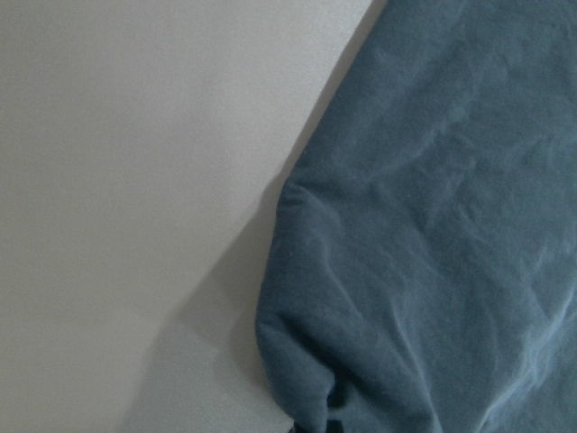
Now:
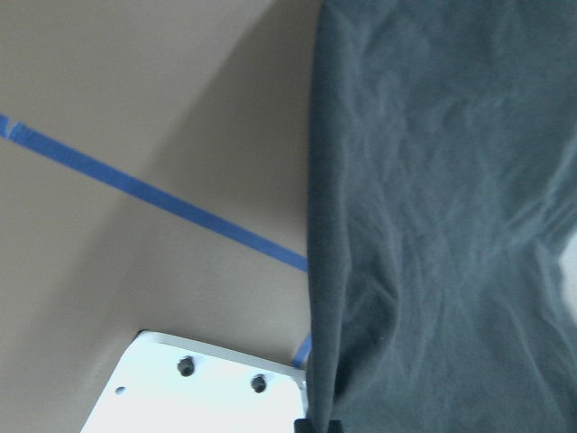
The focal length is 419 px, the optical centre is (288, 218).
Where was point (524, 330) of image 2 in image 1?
out of view
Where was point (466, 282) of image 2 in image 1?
out of view
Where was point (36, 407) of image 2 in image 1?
out of view
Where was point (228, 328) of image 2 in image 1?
out of view
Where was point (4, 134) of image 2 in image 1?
out of view
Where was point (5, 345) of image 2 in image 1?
out of view
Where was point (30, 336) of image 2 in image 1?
out of view
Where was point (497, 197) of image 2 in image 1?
out of view
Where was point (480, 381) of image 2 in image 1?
out of view
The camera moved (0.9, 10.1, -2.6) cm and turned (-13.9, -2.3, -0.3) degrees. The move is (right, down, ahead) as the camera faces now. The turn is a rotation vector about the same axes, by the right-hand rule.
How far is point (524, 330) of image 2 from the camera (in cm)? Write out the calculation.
Match in image 1: out of view, so can't triangulate
Depth by eye ~ 33.7 cm
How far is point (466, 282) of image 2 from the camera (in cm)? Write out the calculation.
Match in image 1: out of view, so can't triangulate
Depth by eye ~ 32.0 cm
